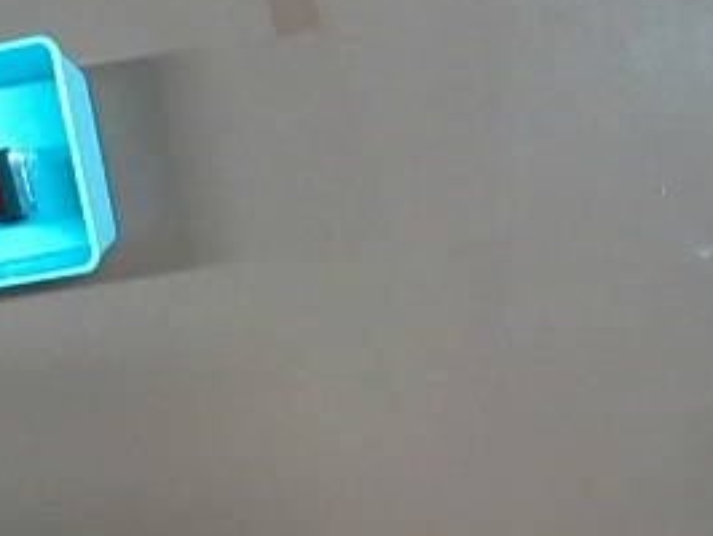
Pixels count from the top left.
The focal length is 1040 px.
**What's the spatial distance between the spot at column 550, row 422 and the spot at column 623, row 515? Answer in inches. Number only.**
2.6

**The spot at column 623, row 515 — depth? Answer in inches. Number only.**
22.0

**The spot at column 202, row 470 — depth? Answer in inches. Number only.**
21.8

**In three-dimensional space, how far apart are the spot at column 124, row 44 and the spot at column 545, row 100? Answer in inches. Number only.**
8.5

**Let me know the depth of the spot at column 194, row 328. Answer in inches. Number only.**
21.5

